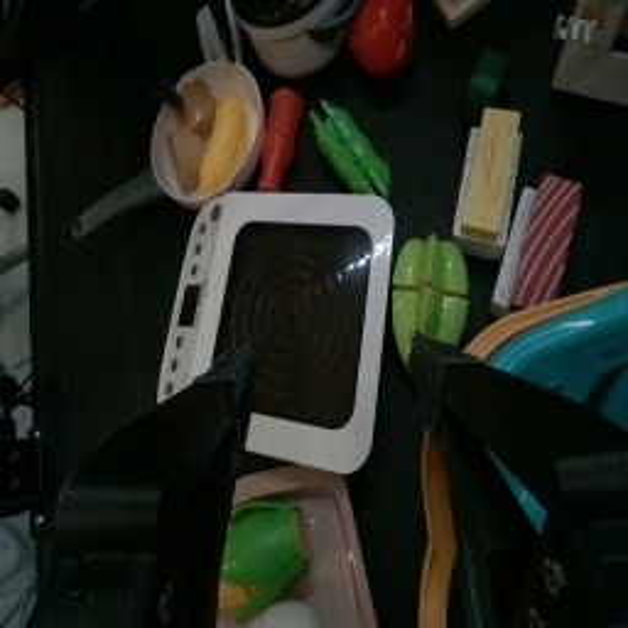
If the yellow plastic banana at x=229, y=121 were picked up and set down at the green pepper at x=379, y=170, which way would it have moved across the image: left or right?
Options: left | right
right
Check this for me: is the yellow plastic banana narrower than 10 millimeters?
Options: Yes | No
No
